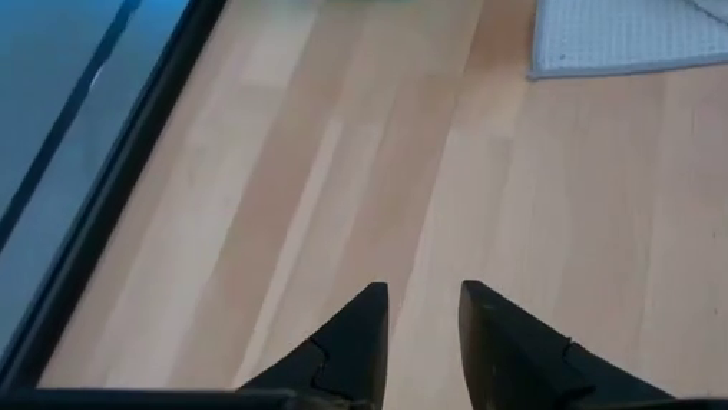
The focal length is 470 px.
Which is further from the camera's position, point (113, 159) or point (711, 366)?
point (113, 159)

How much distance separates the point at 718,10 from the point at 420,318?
0.290 m

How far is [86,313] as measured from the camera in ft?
1.138

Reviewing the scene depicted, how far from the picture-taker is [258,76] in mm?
409

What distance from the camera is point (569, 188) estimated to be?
0.294m

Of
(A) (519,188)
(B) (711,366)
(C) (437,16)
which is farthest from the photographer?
(C) (437,16)

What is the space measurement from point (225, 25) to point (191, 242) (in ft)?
0.726

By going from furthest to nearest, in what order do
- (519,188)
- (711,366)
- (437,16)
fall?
(437,16) → (519,188) → (711,366)

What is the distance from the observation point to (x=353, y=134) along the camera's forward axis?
13.97 inches

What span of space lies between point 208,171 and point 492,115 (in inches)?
8.79

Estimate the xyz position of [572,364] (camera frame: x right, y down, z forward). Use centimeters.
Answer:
(3.0, 2.3, 6.4)

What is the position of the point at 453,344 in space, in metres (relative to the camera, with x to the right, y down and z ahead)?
(0.054, 0.083, 0.271)

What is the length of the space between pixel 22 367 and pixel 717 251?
1.479 ft

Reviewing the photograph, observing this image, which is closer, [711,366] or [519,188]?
[711,366]

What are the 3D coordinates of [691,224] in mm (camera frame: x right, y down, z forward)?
(194, 11, 265)

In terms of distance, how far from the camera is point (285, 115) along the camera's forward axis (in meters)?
0.382

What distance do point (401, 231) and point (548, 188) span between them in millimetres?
99

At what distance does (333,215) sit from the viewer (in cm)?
32.9

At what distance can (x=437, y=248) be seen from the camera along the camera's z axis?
0.982 ft

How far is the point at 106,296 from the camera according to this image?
0.349 meters

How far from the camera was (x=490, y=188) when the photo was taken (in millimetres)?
307

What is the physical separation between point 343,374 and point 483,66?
32.8 centimetres

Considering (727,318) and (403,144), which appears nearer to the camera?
(727,318)
